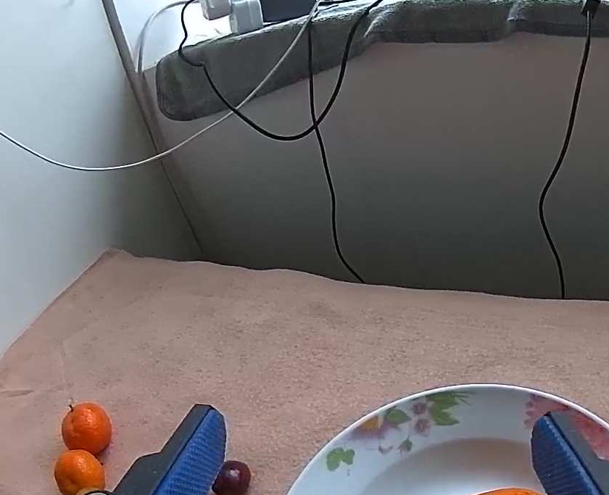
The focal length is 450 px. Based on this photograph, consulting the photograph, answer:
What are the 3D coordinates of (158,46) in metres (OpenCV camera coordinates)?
(-0.207, -0.276, 0.547)

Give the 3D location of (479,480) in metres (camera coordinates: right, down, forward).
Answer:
(0.084, 0.114, 0.186)

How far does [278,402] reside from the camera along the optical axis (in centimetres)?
27.7

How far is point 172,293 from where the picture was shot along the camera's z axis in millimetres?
421

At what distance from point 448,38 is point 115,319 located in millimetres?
401

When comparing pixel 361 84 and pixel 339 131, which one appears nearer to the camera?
pixel 361 84

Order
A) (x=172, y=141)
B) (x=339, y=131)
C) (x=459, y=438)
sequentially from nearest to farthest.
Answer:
(x=459, y=438), (x=339, y=131), (x=172, y=141)

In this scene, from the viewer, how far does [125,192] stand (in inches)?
22.26

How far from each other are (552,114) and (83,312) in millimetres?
501

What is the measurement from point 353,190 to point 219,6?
268 mm

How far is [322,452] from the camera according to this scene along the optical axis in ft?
0.67

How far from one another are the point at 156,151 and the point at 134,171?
0.158 feet

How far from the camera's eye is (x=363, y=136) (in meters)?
0.43

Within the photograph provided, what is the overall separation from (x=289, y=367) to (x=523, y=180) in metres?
0.26

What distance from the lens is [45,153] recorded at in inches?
17.87

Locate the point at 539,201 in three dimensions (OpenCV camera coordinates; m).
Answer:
(0.214, -0.047, 0.371)

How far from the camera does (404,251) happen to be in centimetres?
47.9

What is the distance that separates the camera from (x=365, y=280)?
0.54m

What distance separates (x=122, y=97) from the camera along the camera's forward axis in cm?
54.2

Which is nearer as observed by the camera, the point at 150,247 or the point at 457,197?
the point at 457,197

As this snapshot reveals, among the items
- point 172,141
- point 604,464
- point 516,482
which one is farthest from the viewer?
point 172,141

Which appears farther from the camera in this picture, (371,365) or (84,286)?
(84,286)

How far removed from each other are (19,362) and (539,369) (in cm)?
48.9
